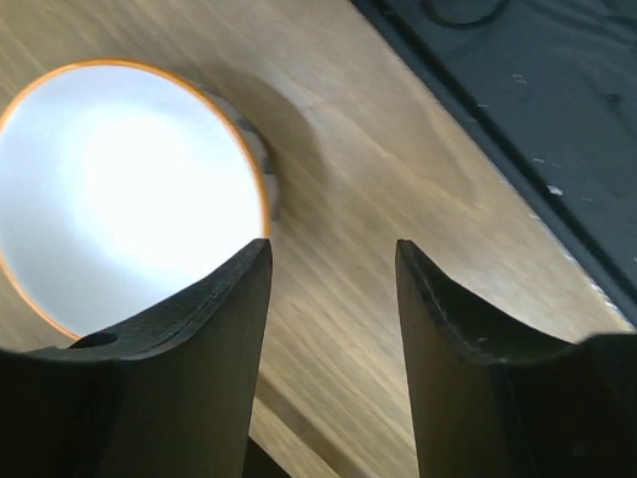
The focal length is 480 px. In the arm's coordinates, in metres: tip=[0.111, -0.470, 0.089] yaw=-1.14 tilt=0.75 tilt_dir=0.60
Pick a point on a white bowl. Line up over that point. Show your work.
White bowl: pixel (125, 185)
Going straight down, the gripper lands at: (362, 211)
Gap right in the image ≈ -0.089 m
Gap up in the image ≈ 0.015 m
Image right, in the arm's axes = (cos(yaw), sin(yaw)) = (cos(-1.14), sin(-1.14)) = (0.418, -0.909)
Image up, in the arm's axes = (-sin(yaw), cos(yaw)) = (0.909, 0.418)
Move = gap right × image right + gap up × image up = -0.089 × (0.418, -0.909) + 0.015 × (0.909, 0.418) = (-0.024, 0.087) m
New position = tip + move = (0.111, -0.470) + (-0.024, 0.087) = (0.087, -0.383) m
Distance to move = √((-0.024)² + 0.087²) = 0.090 m
Lined up before the move (within 0.02 m)? 0.090 ≥ 0.02, so no
